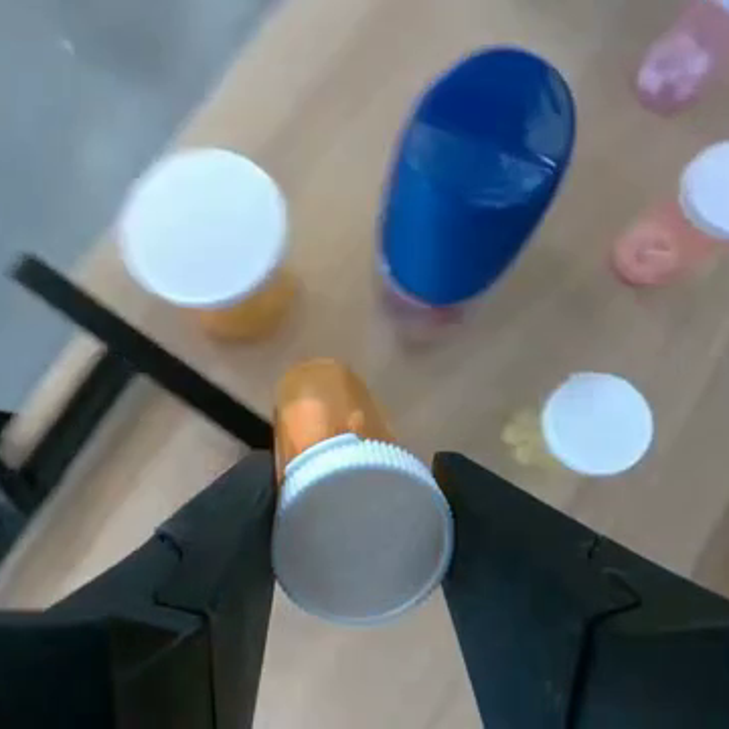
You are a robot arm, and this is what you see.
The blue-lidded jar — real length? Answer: About 6.4 centimeters.
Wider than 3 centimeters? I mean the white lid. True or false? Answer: True.
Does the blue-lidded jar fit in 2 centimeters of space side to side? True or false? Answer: False.
